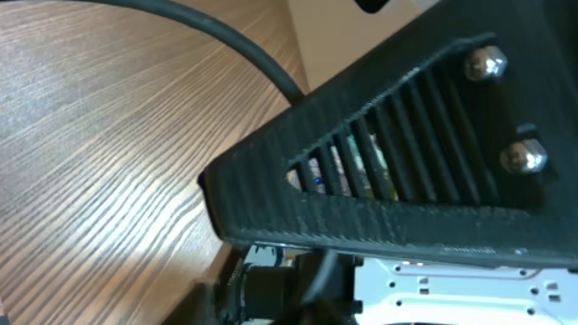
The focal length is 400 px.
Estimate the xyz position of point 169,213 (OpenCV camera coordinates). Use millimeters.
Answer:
(-124, 53, 407)

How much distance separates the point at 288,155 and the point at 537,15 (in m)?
0.061

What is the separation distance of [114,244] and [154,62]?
0.189 meters

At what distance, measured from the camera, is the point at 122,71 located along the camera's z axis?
361mm

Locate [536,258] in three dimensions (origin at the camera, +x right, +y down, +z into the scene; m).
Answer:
(0.049, 0.019, 0.083)

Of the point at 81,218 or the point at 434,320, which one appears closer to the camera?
the point at 81,218

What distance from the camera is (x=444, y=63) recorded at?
0.090 metres

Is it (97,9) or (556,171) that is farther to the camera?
(97,9)

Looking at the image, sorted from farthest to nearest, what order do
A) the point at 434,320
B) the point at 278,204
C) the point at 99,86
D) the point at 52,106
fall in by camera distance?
the point at 434,320 → the point at 99,86 → the point at 52,106 → the point at 278,204

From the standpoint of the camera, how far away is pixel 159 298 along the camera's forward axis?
1.251 feet

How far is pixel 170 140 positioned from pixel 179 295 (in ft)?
0.532

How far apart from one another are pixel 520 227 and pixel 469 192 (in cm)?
1.1

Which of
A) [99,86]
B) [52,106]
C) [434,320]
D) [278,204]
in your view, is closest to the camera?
[278,204]

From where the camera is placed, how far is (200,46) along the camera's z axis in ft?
1.617

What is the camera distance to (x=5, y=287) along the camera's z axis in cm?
24.5

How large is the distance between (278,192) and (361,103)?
0.083 feet

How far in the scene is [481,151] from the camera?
0.287ft

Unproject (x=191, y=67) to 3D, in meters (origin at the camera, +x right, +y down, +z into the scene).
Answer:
(-0.116, -0.113, 0.470)

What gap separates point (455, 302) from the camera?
38.5cm

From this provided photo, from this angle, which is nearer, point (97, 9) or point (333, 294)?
point (97, 9)

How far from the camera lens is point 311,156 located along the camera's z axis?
8.3cm

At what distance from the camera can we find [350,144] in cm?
8.4
